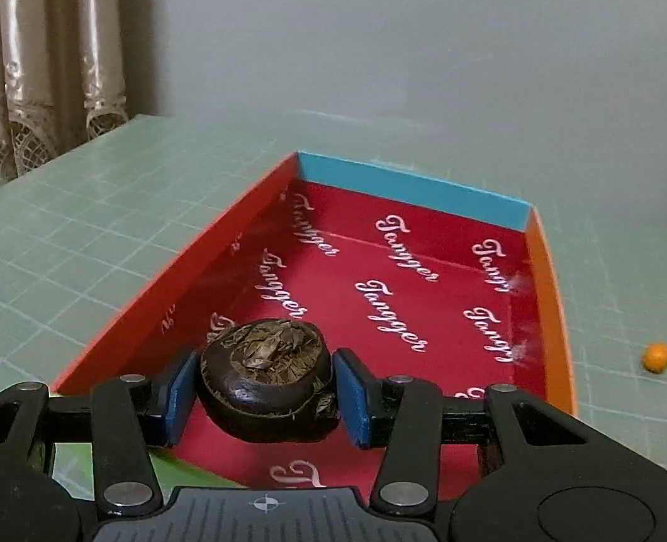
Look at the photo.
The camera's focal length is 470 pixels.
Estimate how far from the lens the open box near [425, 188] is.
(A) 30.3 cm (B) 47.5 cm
A
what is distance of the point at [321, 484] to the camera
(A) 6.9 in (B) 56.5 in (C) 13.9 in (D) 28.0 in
A
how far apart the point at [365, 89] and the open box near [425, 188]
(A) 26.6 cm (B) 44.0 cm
A
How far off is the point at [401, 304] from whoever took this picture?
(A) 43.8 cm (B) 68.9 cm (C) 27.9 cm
C
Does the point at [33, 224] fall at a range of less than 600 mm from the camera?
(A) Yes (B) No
A
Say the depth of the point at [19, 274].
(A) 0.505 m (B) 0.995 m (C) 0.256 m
C
